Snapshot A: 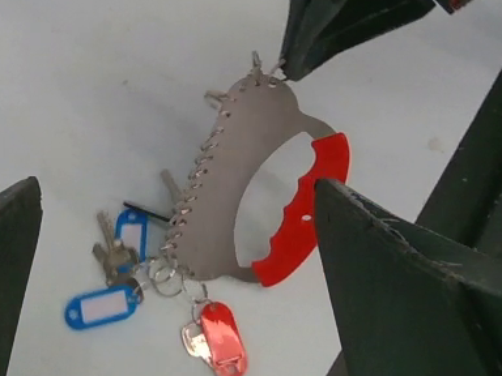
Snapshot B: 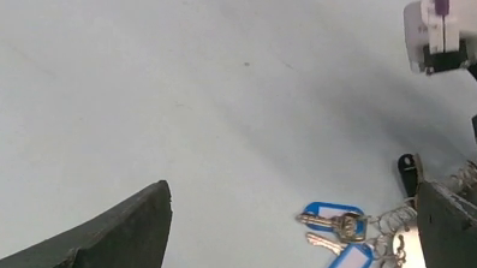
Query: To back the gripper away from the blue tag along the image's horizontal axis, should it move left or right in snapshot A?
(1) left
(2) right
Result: 2
